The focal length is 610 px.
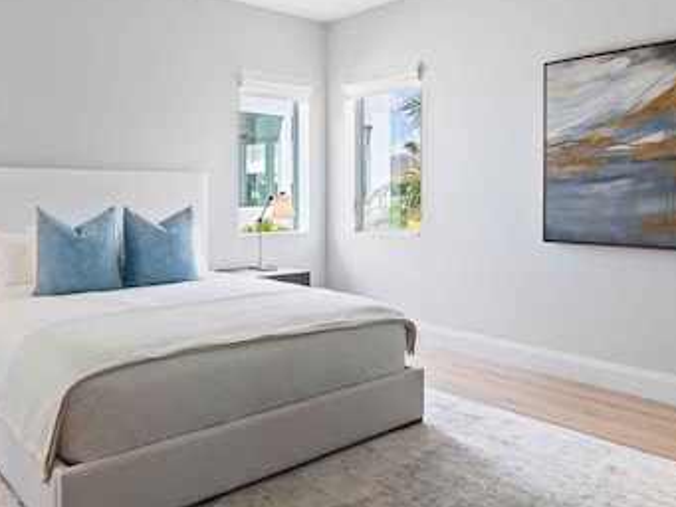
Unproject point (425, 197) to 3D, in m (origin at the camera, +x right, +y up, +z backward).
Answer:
(0.64, 0.45, -4.87)

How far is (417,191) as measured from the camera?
16.5 feet

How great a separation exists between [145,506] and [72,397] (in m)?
0.48

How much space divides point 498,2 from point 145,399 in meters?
3.57

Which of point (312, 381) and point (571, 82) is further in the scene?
point (571, 82)

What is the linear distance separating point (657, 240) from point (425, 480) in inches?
79.7

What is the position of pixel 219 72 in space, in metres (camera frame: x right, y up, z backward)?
(-0.94, 1.43, -4.64)

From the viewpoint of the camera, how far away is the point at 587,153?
3955mm

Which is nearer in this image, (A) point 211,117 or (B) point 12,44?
(B) point 12,44

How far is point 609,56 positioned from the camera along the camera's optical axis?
150 inches

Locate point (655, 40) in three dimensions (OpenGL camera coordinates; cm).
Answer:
(173, 120, -368)

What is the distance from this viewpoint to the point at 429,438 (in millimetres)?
3081

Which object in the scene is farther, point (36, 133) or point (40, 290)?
point (36, 133)

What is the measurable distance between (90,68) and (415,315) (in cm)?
304

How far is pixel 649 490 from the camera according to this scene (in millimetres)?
2755

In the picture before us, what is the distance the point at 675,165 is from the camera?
12.0 feet

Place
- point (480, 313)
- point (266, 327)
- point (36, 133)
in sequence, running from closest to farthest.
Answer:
point (266, 327) < point (36, 133) < point (480, 313)

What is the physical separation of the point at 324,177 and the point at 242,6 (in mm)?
1646

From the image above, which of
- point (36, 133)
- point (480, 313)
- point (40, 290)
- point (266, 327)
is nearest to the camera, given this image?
point (266, 327)

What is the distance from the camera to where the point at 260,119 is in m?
5.18

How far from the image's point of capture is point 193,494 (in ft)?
7.37

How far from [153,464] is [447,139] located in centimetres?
336

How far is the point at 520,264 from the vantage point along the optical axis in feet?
14.3
